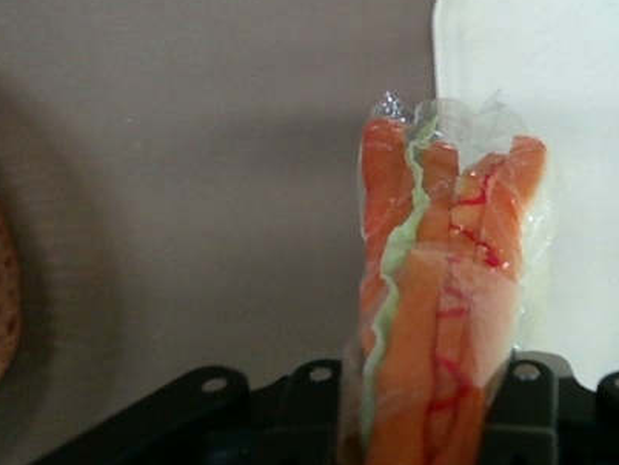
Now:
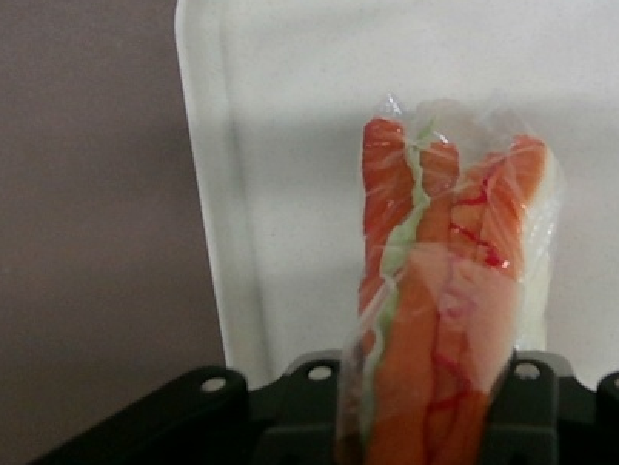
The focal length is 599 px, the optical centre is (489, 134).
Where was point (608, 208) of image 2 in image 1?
out of view
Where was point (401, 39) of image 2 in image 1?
[594, 32]
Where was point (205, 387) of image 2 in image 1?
on the gripper
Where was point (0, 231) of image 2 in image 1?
[277, 163]
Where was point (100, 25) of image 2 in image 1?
[366, 13]
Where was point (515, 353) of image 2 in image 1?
on the gripper
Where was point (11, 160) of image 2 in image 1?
[290, 111]
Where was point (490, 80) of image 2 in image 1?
out of view
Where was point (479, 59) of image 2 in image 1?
out of view
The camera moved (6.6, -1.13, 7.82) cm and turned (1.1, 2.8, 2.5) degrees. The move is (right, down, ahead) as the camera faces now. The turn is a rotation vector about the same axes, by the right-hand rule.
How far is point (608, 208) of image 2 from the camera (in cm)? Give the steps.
In image 1: out of view, so can't triangulate
Depth ~ 21.9 cm
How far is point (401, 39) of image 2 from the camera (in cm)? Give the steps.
In image 1: (594, 32)
Lens distortion: small
With the camera's turn undone = (594, 32) rotated by (-1.1, -2.8, -2.5) degrees = (560, 41)
Shift in x = 560 - 401 = 159 px
Pixels from centre = 560 - 489 = 71 px
Depth = (focal length * move right - pixels from centre * move ahead) / shift = (599 * 6.6 - 71 * 7.82) / 159 = (3953.4 - 555.22) / 159 = 3398.18 / 159 = 21.4 cm
